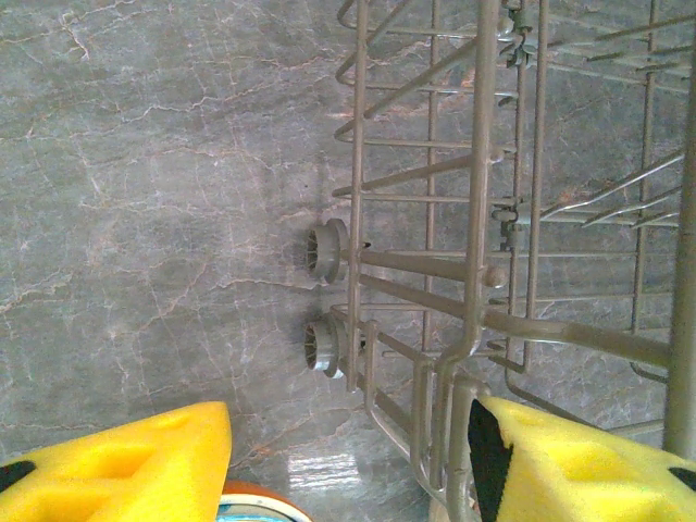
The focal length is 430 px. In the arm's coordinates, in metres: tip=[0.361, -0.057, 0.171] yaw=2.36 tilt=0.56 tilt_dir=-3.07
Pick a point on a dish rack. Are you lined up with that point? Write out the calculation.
Dish rack: pixel (492, 65)
Spot straight below the gripper: (244, 315)
Offset right in the image ~ 0.035 m
Offset up in the image ~ 0.078 m
Image right, in the arm's axes = (cos(yaw), sin(yaw)) = (cos(2.36), sin(2.36)) = (-0.710, 0.704)
Image up, in the arm's axes = (-sin(yaw), cos(yaw)) = (-0.704, -0.710)
Move = offset right * image right + offset up * image up = 0.035 * (-0.710, 0.704) + 0.078 * (-0.704, -0.710) = (-0.080, -0.031) m
Target = tip + move = (0.361, -0.057) + (-0.080, -0.031) = (0.281, -0.088) m
Length of the move = sqrt((-0.080)**2 + (-0.031)**2) = 0.086 m
Lined up (within 0.02 m)? 0.086 >= 0.02, so no
